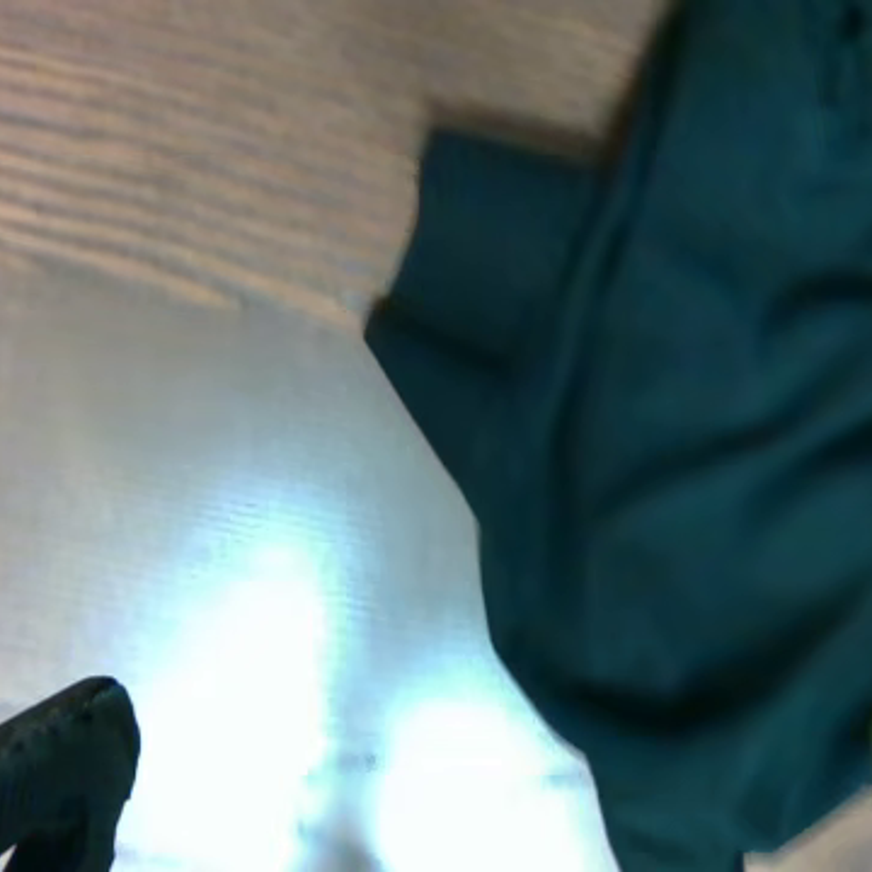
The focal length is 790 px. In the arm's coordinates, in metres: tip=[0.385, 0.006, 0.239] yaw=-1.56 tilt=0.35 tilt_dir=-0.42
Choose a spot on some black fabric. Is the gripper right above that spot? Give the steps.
Black fabric: at (832, 366)
Spot straight below the gripper: (417, 438)
Offset right in the image ≈ 0.187 m
Offset up in the image ≈ 0.030 m
Image right, in the arm's axes = (cos(yaw), sin(yaw)) = (cos(-1.56), sin(-1.56)) = (0.011, -1.000)
Image up, in the arm's axes = (-sin(yaw), cos(yaw)) = (1.000, 0.011)
Move = offset right × image right + offset up × image up = 0.187 × (0.011, -1.000) + 0.030 × (1.000, 0.011) = (0.032, -0.187) m
Goal = tip + move = (0.385, 0.006) + (0.032, -0.187) = (0.417, -0.181) m
Length of the move = √(0.032² + (-0.187)²) = 0.190 m
Lined up (within 0.02 m)? 0.190 ≥ 0.02, so no
